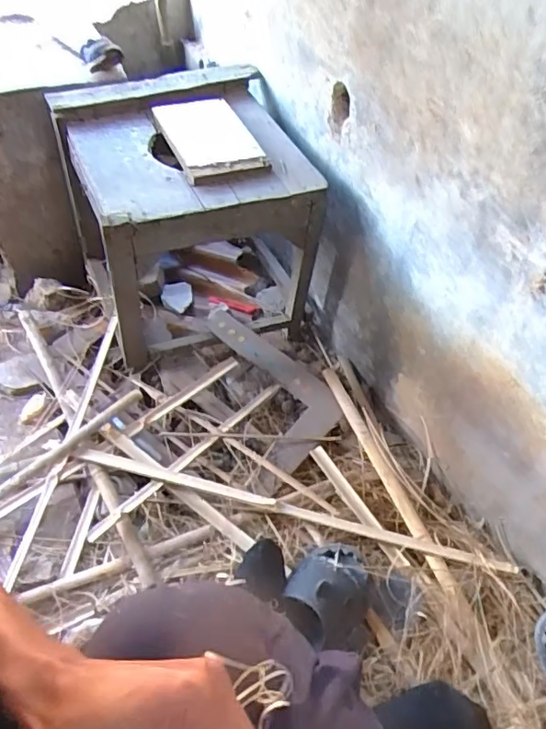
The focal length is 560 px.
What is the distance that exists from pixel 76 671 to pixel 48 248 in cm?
116.1

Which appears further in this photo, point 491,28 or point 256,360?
point 256,360

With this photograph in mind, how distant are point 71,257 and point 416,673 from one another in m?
1.09

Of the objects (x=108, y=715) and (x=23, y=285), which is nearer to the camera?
(x=108, y=715)

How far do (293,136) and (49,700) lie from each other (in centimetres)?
109.3

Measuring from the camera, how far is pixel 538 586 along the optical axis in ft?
3.00

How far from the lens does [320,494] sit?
104.1cm

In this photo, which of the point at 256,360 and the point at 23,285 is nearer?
the point at 256,360

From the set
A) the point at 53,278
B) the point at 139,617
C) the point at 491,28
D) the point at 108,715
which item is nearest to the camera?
the point at 108,715

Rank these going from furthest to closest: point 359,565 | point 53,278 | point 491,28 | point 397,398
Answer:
point 53,278 → point 397,398 → point 359,565 → point 491,28

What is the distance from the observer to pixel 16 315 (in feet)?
4.14

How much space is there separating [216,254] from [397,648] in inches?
38.43

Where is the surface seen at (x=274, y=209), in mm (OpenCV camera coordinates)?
(2, -272, 976)

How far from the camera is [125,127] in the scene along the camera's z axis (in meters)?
1.09

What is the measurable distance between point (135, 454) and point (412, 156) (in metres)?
0.72

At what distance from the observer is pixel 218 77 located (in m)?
1.23

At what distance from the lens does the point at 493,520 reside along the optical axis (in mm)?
968

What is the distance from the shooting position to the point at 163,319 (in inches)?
51.45

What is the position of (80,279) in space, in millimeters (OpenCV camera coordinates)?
(-447, -197, 1291)

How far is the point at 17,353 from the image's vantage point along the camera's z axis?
1227 mm

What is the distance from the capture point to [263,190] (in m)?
0.98

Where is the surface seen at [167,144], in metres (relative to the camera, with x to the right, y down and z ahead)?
(-0.201, -0.421, 1.063)

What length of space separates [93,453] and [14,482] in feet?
0.48
